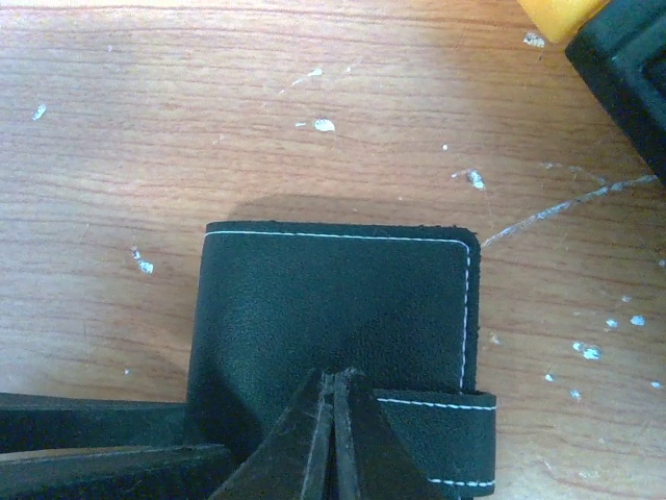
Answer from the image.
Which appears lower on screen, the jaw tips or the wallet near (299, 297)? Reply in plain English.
The jaw tips are lower in the 2D image.

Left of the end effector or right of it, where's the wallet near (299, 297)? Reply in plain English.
Relative to the gripper, the wallet near (299, 297) is on the left.

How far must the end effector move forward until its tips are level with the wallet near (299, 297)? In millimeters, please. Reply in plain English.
The approach-axis offset between the TCP and the wallet near (299, 297) is 17 millimeters.

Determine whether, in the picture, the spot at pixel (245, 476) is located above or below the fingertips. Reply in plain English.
In the picture, the spot at pixel (245, 476) is below the fingertips.

